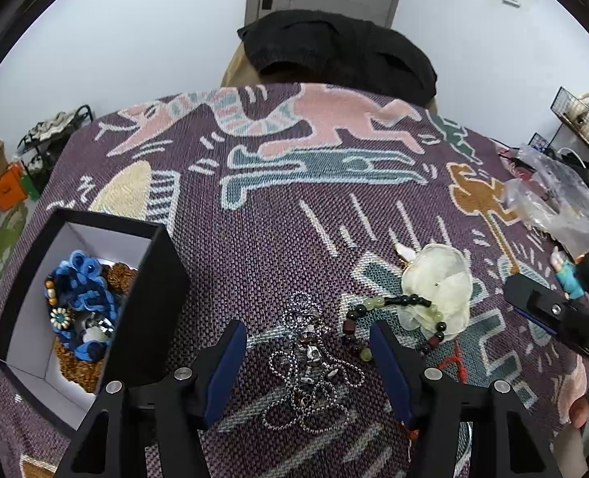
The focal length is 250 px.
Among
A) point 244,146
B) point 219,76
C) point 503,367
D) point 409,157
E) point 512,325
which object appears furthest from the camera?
point 219,76

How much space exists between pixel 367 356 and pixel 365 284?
54 mm

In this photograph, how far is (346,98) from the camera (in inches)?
12.63

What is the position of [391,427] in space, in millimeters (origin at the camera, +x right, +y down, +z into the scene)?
(57, 112, 111)

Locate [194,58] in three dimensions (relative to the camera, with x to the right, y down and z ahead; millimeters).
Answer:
(-361, -649, 676)

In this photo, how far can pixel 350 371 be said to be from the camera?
13.4 cm

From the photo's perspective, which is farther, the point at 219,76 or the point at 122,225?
the point at 219,76

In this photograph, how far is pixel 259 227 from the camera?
194 mm

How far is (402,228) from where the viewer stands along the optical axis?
0.211 metres

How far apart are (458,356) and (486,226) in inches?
6.88

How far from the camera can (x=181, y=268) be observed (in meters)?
0.139

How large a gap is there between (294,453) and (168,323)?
10.3 cm

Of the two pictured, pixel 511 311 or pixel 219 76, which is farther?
pixel 219 76

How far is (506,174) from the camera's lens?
34.3 cm

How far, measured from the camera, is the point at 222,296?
15.6 cm

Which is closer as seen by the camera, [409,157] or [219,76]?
[409,157]

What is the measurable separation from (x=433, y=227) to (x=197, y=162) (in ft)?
0.805

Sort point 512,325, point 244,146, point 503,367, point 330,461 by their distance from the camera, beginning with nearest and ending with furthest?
point 330,461 → point 503,367 → point 512,325 → point 244,146

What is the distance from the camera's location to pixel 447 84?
857 mm

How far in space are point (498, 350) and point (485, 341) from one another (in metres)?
0.018

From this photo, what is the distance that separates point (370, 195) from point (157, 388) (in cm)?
22.5

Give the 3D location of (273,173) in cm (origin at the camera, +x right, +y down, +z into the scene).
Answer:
(-2.1, -6.3, 23.6)

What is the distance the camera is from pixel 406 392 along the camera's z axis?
0.064m
